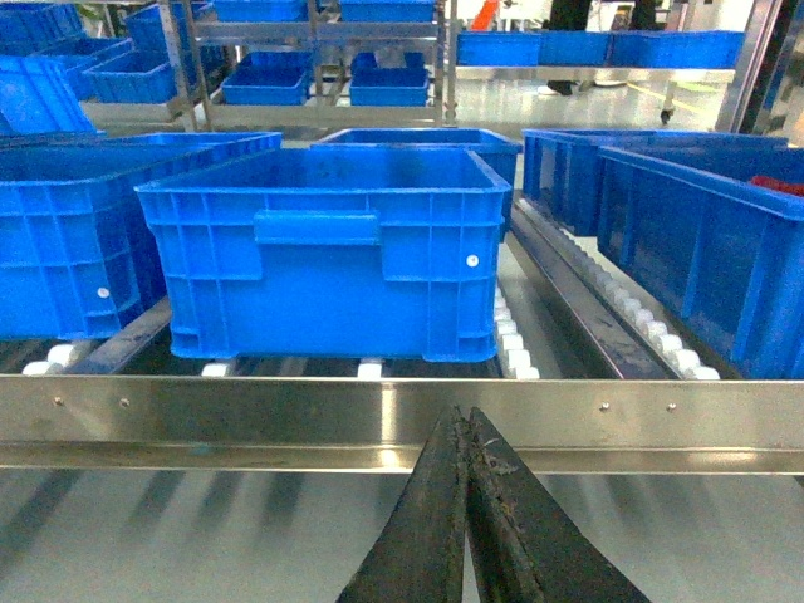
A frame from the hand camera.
1. Say whether the blue crate at (x=299, y=251) is less than 15 cm from the pincer tips.
no
2. Say whether the handle at (x=278, y=226) is less than 60 cm from the pincer tips.
yes
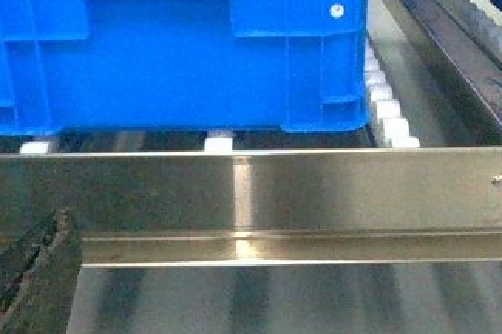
3. Say whether the blue crate at (x=186, y=5) is less than 15 cm from the pincer tips.
no
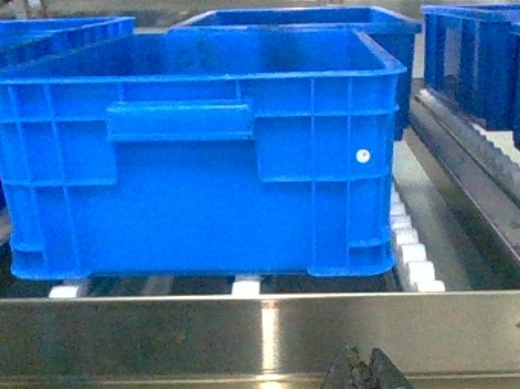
4. Say whether the blue crate at (x=221, y=151) is less than 20 cm from the pincer tips.
no
